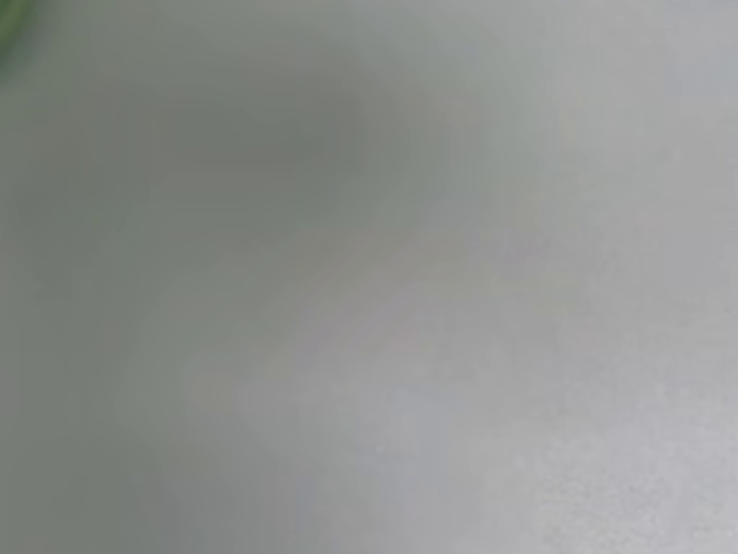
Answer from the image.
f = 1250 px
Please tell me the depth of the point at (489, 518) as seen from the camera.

32.0 centimeters

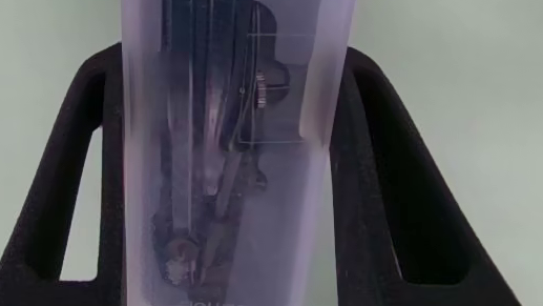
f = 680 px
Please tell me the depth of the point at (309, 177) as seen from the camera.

11.4 centimeters

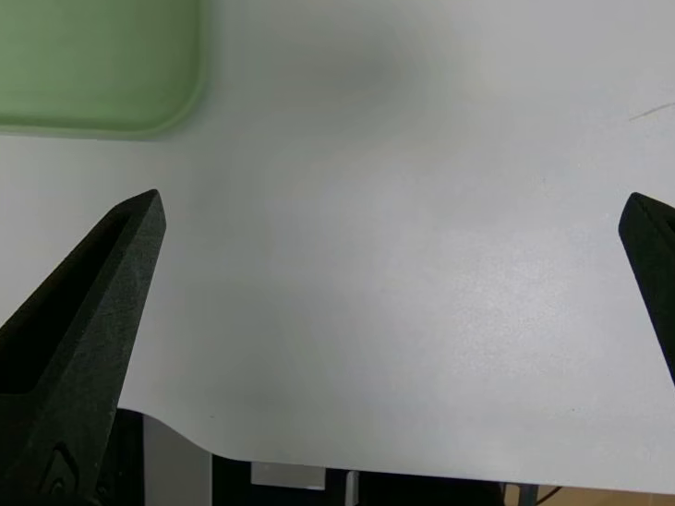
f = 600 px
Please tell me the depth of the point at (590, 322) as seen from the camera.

28.6 centimeters

